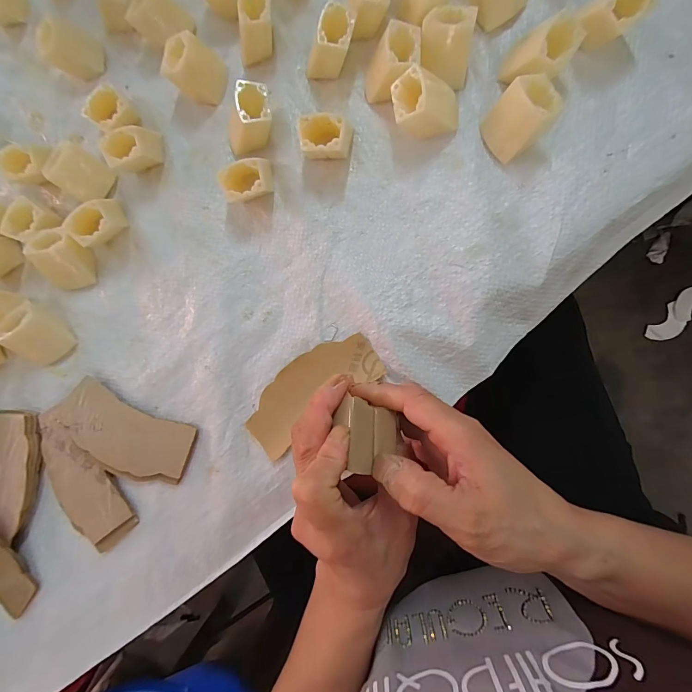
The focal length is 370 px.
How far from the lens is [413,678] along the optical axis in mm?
193

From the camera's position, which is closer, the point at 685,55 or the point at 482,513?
the point at 482,513

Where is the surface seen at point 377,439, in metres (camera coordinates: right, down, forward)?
(0.017, 0.052, 0.203)

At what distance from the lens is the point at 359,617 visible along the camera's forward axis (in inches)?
8.82

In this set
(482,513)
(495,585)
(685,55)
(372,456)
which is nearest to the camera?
(482,513)

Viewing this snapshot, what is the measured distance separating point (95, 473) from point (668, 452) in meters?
1.134

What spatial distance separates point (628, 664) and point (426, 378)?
0.571ft

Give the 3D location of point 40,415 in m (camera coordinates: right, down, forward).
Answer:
(-0.255, 0.058, 0.306)

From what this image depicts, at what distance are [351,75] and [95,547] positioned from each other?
432 millimetres

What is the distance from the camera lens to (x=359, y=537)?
18.4 cm

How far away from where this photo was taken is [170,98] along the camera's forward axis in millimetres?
324

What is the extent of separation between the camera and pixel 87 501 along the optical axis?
0.287m

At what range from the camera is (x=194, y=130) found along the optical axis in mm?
319

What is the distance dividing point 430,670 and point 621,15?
0.417 metres

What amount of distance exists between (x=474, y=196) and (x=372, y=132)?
9.8 centimetres

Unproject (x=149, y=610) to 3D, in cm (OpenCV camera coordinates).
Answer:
(-14.9, 20.1, 27.8)

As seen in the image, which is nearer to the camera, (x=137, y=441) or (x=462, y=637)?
(x=462, y=637)

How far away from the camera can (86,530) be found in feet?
0.943

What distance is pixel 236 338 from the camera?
0.289 m

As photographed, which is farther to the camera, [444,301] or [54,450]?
[54,450]

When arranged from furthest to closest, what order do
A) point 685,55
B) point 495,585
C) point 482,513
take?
point 685,55 → point 495,585 → point 482,513

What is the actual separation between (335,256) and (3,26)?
0.425 meters

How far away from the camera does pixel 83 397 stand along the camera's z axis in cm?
29.6
